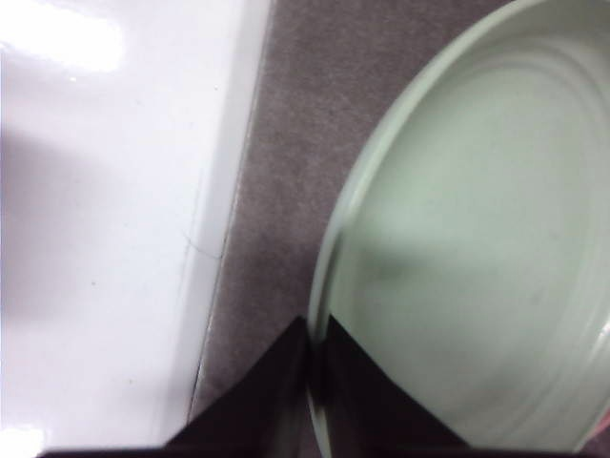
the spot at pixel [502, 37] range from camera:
128 millimetres
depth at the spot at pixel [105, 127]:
191 millimetres
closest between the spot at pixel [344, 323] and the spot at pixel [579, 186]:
the spot at pixel [344, 323]
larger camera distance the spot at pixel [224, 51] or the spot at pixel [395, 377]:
the spot at pixel [224, 51]
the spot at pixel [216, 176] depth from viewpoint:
205 millimetres
